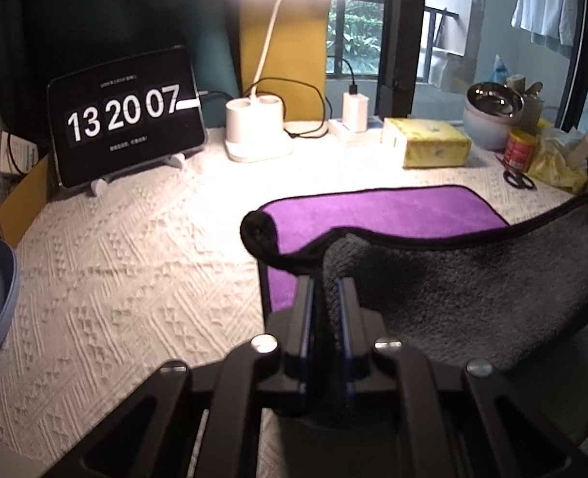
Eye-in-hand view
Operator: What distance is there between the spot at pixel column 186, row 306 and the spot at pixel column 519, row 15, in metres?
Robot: Approx. 2.254 metres.
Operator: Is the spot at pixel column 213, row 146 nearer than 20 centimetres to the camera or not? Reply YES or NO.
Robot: NO.
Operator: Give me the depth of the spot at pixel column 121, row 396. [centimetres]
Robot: Approx. 17.0 centimetres.
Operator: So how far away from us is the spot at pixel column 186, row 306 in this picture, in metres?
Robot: Approx. 0.237 metres.
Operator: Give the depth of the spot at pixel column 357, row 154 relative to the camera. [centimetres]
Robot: Approx. 44.4 centimetres.
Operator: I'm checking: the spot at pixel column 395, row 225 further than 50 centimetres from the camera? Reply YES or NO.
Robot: NO.
